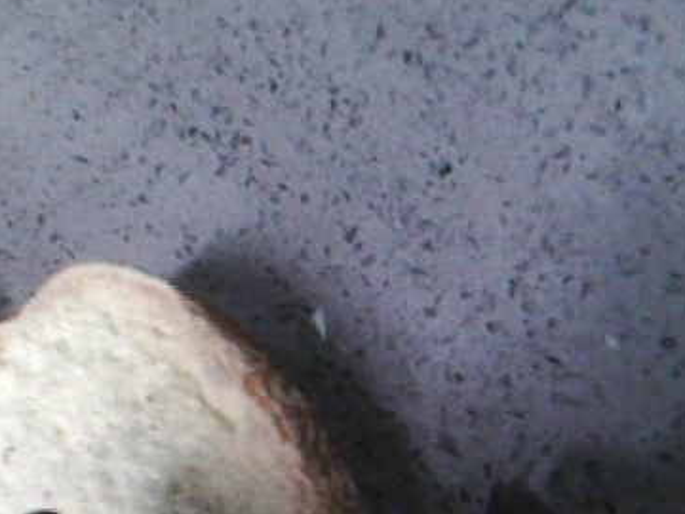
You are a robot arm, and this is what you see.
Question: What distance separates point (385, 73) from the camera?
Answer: 185 millimeters.

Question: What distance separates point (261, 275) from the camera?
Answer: 182 millimeters.

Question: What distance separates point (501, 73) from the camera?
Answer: 174 millimeters.

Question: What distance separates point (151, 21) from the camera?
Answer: 220 millimeters.

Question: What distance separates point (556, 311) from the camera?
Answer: 154 millimeters.

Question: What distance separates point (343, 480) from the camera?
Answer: 136 millimeters.

